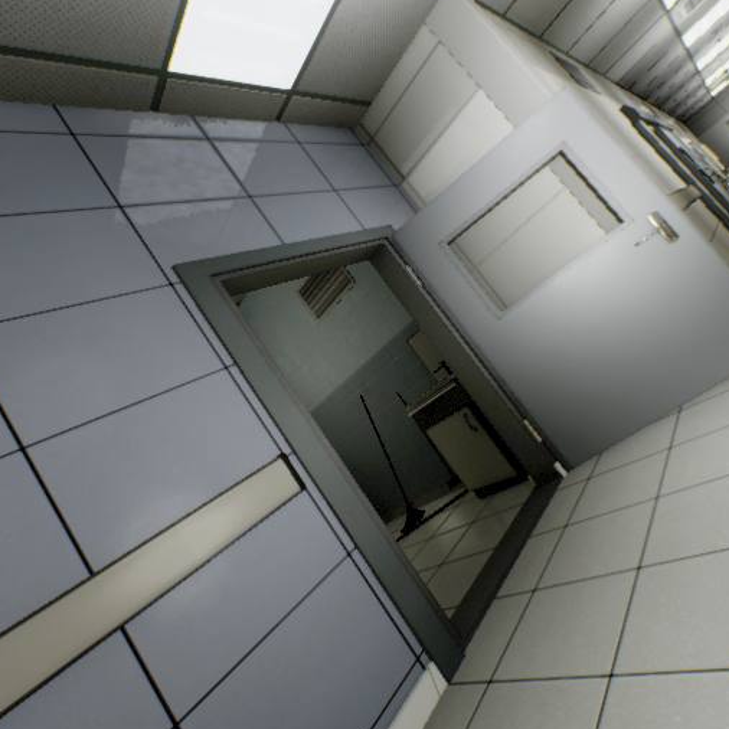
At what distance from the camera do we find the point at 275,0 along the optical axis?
8.36 ft

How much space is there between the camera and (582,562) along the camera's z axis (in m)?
2.09

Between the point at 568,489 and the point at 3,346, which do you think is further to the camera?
the point at 568,489

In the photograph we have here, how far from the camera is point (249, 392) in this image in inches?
83.2

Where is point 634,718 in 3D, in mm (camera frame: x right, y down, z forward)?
(712, 931, 1270)

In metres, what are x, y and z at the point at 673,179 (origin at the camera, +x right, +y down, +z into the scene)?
(3.37, -2.03, 5.01)

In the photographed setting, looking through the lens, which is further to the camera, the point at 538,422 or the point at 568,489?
the point at 538,422

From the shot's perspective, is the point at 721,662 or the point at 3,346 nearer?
the point at 721,662

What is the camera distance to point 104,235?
2.09m

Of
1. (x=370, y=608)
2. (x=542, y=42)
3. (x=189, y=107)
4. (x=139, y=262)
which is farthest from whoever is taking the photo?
(x=542, y=42)

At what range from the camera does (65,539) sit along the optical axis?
1.46m

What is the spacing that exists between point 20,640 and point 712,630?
1910mm

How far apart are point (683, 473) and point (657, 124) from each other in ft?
20.8

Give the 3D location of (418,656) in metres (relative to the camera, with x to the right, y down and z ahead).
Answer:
(0.22, 1.19, 1.95)

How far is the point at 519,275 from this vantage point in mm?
3711

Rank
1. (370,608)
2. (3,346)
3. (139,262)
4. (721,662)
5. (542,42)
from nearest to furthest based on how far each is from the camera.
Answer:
(721,662) → (3,346) → (370,608) → (139,262) → (542,42)

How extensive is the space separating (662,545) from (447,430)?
6.68ft

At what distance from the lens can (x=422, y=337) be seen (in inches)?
173

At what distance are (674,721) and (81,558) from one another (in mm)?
1704

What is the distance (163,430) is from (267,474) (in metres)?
0.45

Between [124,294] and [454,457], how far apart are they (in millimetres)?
2826

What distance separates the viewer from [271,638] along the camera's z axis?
5.46ft

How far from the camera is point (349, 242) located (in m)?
3.11
